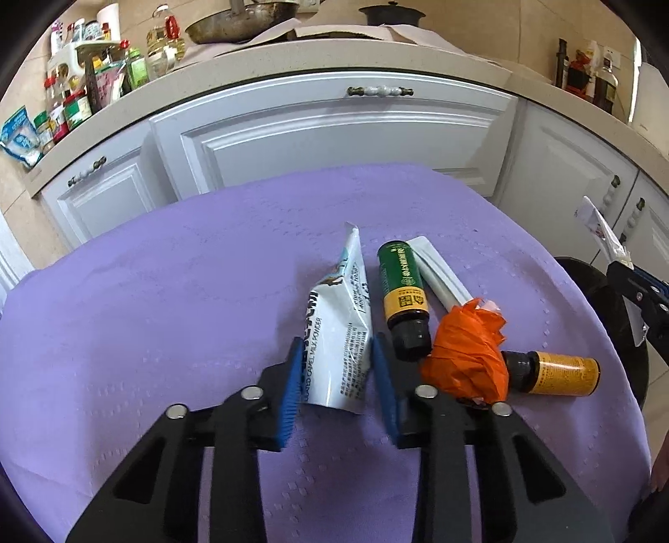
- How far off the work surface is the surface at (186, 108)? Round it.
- 9 cm
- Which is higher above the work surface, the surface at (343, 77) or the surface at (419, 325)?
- the surface at (343, 77)
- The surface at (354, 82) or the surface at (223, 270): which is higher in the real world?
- the surface at (354, 82)
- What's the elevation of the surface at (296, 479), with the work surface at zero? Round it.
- 0 cm
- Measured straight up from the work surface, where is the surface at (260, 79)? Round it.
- 10 cm
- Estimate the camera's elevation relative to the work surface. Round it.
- 12 cm
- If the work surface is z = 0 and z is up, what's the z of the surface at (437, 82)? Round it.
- 9 cm
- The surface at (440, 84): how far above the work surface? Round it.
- 9 cm
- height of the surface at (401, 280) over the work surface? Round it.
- 2 cm
